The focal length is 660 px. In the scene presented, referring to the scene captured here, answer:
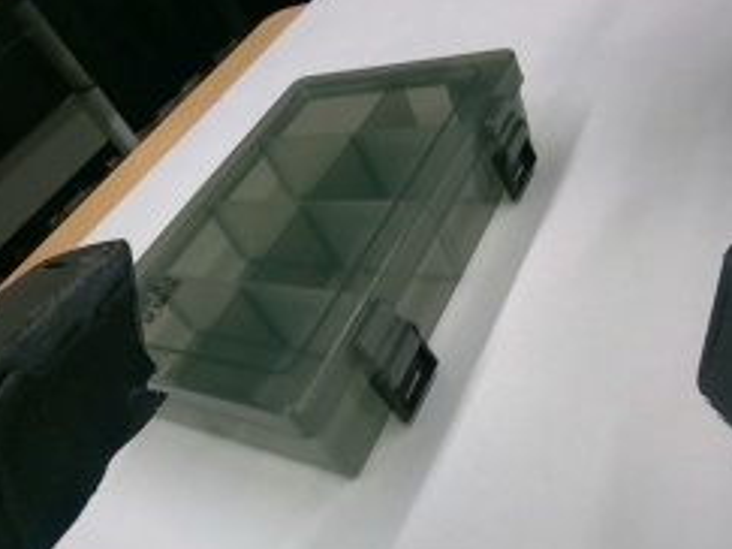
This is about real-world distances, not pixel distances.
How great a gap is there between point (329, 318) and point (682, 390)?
114mm

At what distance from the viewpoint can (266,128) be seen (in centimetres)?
35.0

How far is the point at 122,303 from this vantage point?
9.0 cm

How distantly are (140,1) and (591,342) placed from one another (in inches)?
87.87

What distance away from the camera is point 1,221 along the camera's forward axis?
1.650 meters

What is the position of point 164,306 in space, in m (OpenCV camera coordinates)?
(-0.085, 0.013, 0.275)

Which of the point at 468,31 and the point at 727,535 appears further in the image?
the point at 468,31

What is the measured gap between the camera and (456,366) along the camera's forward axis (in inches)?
9.54

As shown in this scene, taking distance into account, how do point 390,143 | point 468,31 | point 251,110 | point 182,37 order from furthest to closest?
point 182,37 → point 251,110 → point 468,31 → point 390,143

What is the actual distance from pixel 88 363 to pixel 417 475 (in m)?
0.154

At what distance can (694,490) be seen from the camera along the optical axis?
0.177 metres

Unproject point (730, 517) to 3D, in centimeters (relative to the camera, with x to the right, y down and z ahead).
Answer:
(9.7, 6.4, 16.9)

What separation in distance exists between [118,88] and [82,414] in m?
2.211

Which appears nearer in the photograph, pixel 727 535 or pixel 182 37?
pixel 727 535

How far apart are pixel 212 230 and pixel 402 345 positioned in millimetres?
140

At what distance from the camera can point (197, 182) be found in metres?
0.446

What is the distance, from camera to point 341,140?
1.027ft

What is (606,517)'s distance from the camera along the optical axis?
0.595ft

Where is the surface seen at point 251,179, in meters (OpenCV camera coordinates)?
(-0.059, -0.048, 0.339)

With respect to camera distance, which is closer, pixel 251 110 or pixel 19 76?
pixel 251 110

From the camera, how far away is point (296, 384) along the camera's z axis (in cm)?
20.3

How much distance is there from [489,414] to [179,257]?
16.6 centimetres

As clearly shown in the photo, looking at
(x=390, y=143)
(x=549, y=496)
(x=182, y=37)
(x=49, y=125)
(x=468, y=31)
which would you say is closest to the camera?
(x=549, y=496)
